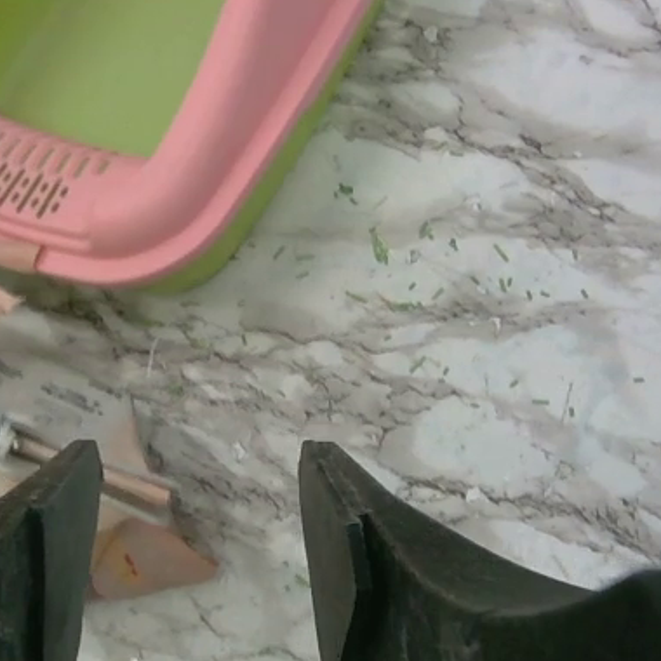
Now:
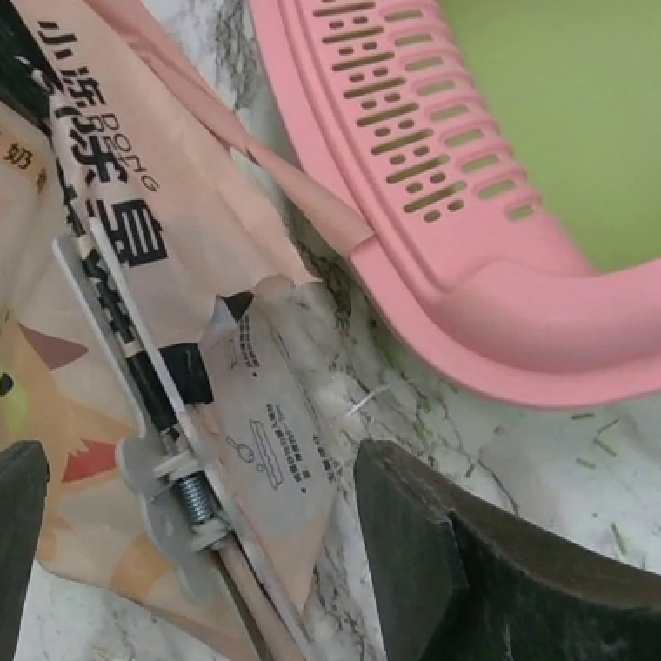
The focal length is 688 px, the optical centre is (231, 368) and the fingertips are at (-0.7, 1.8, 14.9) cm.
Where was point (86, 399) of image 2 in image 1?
out of view
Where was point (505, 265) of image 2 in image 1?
[104, 195]
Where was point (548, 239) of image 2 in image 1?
[125, 165]
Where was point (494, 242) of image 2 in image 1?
[97, 190]
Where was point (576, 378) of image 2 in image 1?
[202, 215]
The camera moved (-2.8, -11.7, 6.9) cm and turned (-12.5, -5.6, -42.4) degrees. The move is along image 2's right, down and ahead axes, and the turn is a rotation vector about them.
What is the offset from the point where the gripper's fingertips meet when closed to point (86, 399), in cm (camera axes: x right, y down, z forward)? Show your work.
Match in image 1: out of view, so can't triangulate
Estimated depth: about 20.6 cm
Right of the camera = (x - centre x) * depth / focal length = (86 - 231) * 20.6 / 688 = -4.3 cm
Down from the camera = (y - centre y) * depth / focal length = (399 - 368) * 20.6 / 688 = 0.9 cm
Offset = (right, down, depth) - fingertips = (-4.3, 0.9, 20.6) - (-0.7, 1.8, 14.9) = (-3.6, -0.9, 5.7) cm
If I closed now, would that point be between the fingertips? no
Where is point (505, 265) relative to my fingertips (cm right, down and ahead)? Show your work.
Match in image 1: (104, 195)
Lens distortion: small
With the camera's turn undone = (104, 195) rotated by (12.5, 5.6, 42.4) degrees = (377, 17)
Parallax in y = 17 - 265 = -248 px
Pixels from centre = 17 - 368 = -351 px
Depth = (focal length * move down - pixels from centre * move ahead) / parallax = (688 * (-11.7) - (-351) * 6.9) / (-248) = (-8049.6 - (-2421.9)) / (-248) = -5627.7 / (-248) = 22.7 cm
Right of the camera = (x - centre x) * depth / focal length = (505 - 231) * 22.7 / 688 = 9.0 cm
Down from the camera = (y - centre y) * depth / focal length = (265 - 368) * 22.7 / 688 = -3.4 cm
Offset = (right, down, depth) - fingertips = (9.0, -3.4, 22.7) - (-0.7, 1.8, 14.9) = (9.7, -5.2, 7.8) cm
If I closed now, would that point be between the fingertips? no
